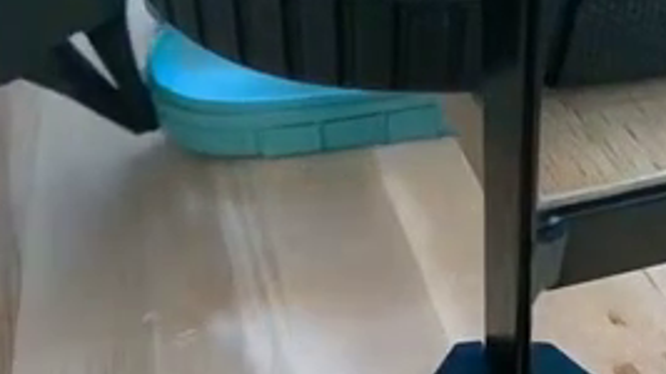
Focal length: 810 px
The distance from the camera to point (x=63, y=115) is 0.376 m.
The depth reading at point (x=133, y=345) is 0.265 m.
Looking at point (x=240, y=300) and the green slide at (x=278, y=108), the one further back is the green slide at (x=278, y=108).
